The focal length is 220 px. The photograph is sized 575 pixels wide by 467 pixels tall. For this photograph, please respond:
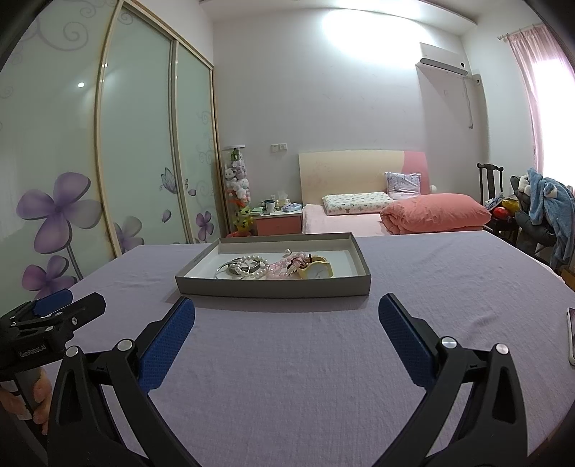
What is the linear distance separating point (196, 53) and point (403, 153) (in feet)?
8.06

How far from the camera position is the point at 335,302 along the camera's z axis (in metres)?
0.31

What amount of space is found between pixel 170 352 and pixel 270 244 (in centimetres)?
44.9

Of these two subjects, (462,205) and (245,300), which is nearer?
(245,300)

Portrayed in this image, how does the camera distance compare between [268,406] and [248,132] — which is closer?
[268,406]

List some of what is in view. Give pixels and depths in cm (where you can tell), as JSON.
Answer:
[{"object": "white pearl bracelet", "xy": [251, 266]}, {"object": "yellow watch", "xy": [318, 271], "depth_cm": 34.7}, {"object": "pink bead bracelet", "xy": [282, 268]}, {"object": "shallow grey box", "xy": [272, 287], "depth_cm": 32.5}, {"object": "bed", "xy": [395, 212], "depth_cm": 132.2}]

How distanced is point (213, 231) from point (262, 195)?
0.67 meters

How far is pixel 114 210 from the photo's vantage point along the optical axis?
2.947ft

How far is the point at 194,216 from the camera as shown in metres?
1.78

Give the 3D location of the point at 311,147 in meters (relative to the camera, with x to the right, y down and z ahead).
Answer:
(0.259, -0.921, 2.240)

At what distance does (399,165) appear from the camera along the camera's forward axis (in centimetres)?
213.0

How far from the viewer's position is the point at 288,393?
17.1cm

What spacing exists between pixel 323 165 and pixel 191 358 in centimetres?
224.8

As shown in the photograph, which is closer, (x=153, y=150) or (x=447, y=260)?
(x=447, y=260)

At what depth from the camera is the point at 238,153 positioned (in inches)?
84.73

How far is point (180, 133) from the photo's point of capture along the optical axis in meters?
1.54

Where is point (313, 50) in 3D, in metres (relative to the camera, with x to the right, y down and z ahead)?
(0.298, -2.092, 1.885)

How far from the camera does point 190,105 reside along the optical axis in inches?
65.00
